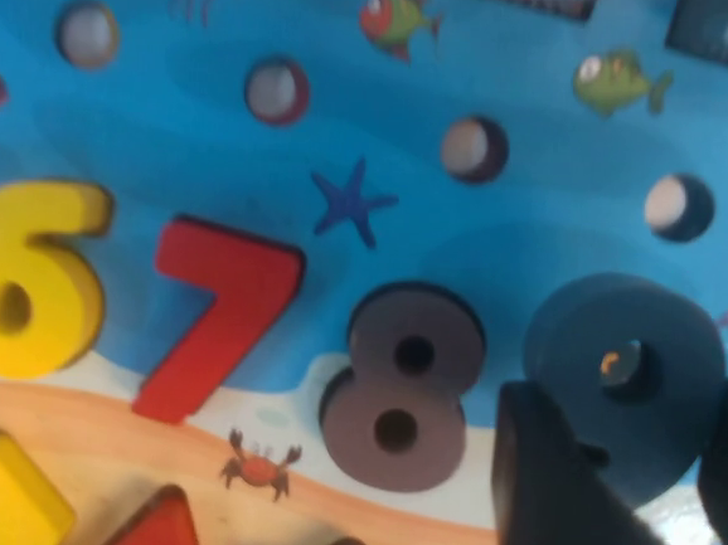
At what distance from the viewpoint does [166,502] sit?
0.502 ft

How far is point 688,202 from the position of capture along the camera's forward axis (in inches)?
5.83

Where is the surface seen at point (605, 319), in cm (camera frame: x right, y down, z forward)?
(3.7, 0.7, 11.7)

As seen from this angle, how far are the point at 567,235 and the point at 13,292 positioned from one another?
10.8cm

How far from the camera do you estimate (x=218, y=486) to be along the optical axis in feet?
0.509

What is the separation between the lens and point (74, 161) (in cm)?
14.7

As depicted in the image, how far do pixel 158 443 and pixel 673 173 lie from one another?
11.4 centimetres

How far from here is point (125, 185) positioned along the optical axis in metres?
0.147

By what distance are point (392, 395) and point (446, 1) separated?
7.4 centimetres

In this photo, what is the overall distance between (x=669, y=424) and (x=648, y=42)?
0.230ft

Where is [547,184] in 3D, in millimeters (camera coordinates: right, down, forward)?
(35, -17, 147)

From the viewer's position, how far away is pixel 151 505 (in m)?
0.155

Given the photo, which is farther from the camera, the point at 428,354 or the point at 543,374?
the point at 428,354

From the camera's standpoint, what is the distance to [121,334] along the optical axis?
0.151 metres

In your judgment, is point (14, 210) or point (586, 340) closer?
point (586, 340)

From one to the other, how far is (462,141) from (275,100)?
37 millimetres

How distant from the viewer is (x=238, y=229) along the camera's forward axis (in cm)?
14.8

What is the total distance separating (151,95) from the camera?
0.145 metres

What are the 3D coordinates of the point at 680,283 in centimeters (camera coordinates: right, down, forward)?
(6.0, 0.2, 14.9)

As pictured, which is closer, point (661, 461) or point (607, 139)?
point (661, 461)
